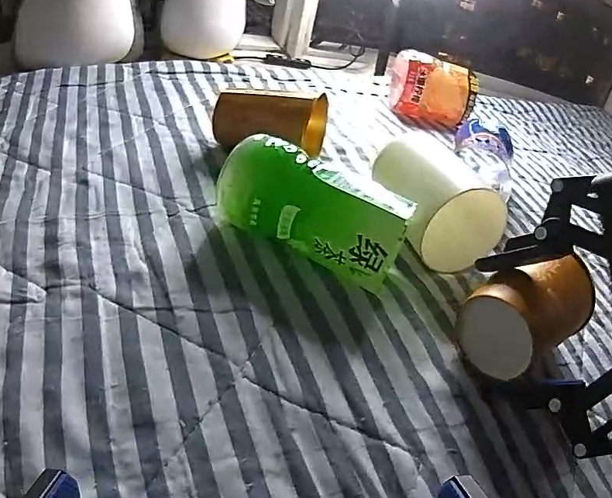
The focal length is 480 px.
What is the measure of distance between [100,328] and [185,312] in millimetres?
49

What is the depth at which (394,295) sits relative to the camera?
31.2 cm

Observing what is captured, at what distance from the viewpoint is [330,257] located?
29.9 cm

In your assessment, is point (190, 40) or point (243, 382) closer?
point (243, 382)

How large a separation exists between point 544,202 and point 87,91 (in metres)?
0.534

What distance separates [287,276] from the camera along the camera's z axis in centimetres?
30.5

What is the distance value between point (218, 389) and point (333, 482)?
74 mm

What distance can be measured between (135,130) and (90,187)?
110mm

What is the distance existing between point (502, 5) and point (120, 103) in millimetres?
776

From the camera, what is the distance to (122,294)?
26.4 centimetres

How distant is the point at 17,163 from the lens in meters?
0.354

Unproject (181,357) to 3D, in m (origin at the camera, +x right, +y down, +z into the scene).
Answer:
(-0.065, 0.056, 0.237)

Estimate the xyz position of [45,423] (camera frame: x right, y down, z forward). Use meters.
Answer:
(-0.122, 0.078, 0.188)

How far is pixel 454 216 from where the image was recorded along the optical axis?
12.47 inches

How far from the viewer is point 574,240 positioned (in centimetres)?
22.5

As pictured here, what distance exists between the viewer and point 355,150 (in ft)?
1.564

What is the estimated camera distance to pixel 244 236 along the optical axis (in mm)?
329

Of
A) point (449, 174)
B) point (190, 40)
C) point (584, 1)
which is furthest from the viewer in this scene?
point (584, 1)

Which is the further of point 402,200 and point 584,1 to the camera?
point 584,1

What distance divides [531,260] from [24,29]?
619mm

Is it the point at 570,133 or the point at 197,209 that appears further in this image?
the point at 570,133

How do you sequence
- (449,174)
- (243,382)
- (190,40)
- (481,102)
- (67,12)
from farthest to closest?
(481,102), (190,40), (67,12), (449,174), (243,382)

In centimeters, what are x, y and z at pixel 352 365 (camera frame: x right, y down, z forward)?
(2.6, 6.4, 25.7)
